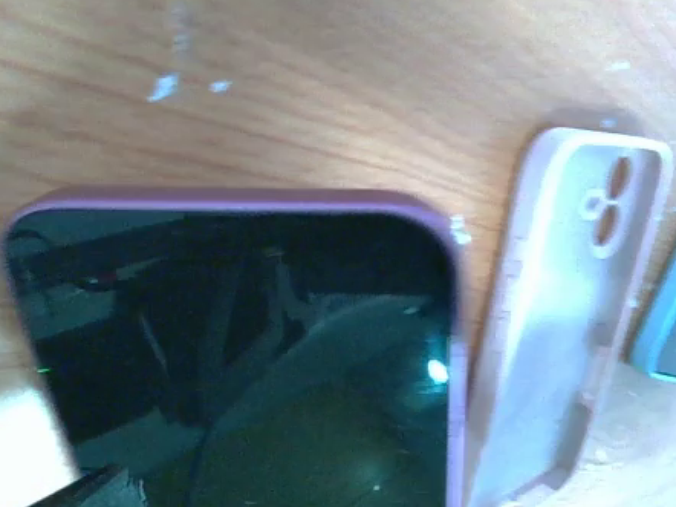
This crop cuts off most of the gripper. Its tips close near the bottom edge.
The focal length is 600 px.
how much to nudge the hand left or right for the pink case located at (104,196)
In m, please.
0.049 m left.
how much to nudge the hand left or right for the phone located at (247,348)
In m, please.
0.028 m left.
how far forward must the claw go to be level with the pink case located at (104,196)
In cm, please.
1.5 cm.
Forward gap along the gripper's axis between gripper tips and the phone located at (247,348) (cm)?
0.9 cm.
